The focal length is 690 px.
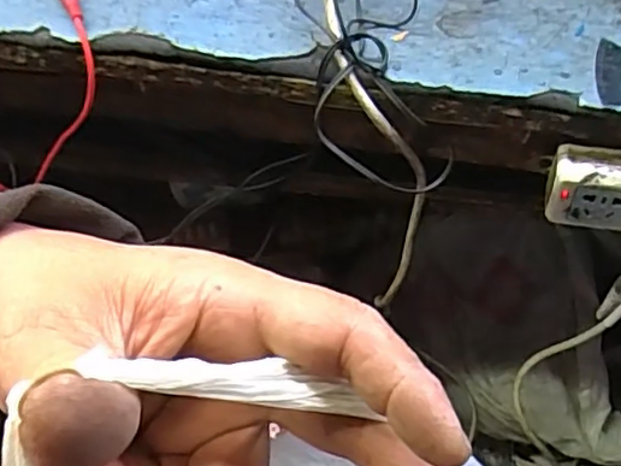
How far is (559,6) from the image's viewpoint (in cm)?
41.1

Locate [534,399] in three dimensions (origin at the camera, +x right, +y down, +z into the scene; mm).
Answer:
(276, 205, 813)

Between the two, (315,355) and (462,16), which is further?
(462,16)

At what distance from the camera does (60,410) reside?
14.5cm

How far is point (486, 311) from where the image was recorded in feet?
2.77

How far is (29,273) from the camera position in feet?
0.71

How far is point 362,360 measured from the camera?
190 millimetres

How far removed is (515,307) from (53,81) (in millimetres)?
595

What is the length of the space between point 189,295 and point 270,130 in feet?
0.88

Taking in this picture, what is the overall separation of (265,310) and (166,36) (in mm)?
254

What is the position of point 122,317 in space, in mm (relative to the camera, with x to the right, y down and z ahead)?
(-52, 24, 203)

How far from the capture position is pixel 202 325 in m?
0.20

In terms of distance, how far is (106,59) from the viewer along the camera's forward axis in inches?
16.30

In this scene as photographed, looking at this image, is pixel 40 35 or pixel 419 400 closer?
pixel 419 400

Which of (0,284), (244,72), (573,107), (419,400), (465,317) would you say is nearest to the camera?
(419,400)

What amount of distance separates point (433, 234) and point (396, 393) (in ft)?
2.28

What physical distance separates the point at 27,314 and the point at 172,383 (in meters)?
0.05

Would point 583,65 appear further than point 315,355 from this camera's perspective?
Yes

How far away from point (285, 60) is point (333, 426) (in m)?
0.24

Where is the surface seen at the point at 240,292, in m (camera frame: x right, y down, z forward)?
(-0.020, 0.017, 0.203)

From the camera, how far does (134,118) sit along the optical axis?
0.48 meters

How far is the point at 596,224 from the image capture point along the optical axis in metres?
0.40

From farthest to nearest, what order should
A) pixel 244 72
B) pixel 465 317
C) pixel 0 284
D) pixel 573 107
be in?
pixel 465 317, pixel 244 72, pixel 573 107, pixel 0 284
